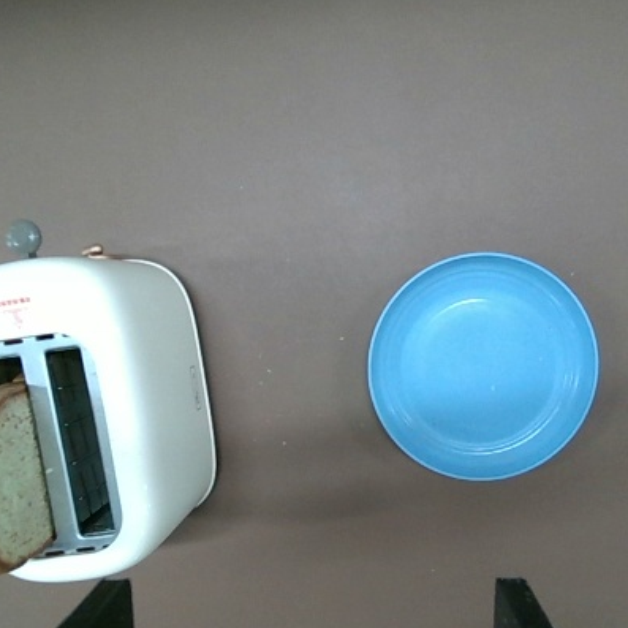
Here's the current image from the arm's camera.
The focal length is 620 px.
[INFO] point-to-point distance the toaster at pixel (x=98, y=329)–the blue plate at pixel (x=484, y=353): 319 mm
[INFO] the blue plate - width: 197 mm
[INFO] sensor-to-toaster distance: 399 mm
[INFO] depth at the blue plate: 545 mm
